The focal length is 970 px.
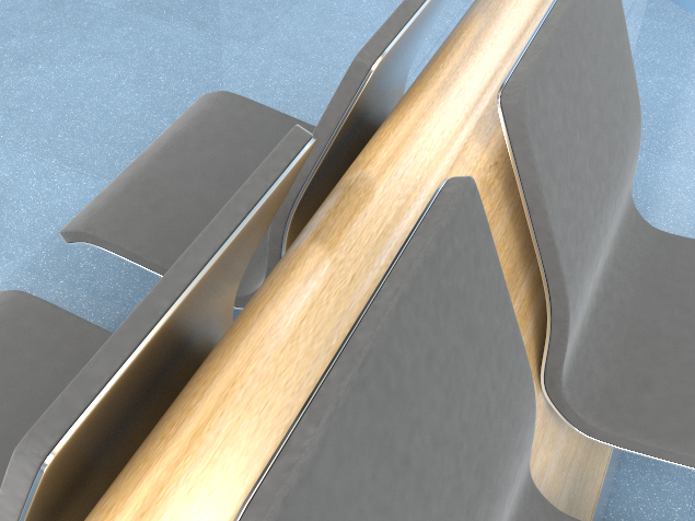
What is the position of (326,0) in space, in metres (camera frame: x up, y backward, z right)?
(0.85, -3.13, -0.07)

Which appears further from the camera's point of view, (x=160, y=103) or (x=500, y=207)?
(x=160, y=103)

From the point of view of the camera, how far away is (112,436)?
1048 millimetres

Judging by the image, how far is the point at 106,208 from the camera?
1.70m

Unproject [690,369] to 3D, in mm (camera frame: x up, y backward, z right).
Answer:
(-167, -1505, 528)

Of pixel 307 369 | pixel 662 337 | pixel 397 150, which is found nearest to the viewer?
pixel 307 369

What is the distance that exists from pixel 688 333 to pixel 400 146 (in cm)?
64

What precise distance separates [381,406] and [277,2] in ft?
8.09

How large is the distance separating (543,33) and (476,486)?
59cm

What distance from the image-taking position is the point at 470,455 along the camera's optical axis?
102 cm

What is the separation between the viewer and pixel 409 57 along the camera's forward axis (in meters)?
1.65

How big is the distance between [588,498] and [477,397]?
0.75 m

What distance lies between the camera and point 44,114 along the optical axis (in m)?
2.61

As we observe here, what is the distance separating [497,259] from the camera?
1079 millimetres

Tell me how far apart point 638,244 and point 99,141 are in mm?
1446

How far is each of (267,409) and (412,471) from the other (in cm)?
15

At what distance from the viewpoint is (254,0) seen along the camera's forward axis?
3.11 m

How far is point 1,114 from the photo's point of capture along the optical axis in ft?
8.52

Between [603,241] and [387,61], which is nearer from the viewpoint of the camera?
[387,61]

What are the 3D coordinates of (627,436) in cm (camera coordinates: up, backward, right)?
(-25, -142, 41)

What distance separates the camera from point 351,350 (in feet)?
2.75

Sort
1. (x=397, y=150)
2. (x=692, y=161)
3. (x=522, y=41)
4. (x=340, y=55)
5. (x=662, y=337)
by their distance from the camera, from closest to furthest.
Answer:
(x=397, y=150) → (x=522, y=41) → (x=662, y=337) → (x=692, y=161) → (x=340, y=55)

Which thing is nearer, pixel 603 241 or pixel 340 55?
pixel 603 241
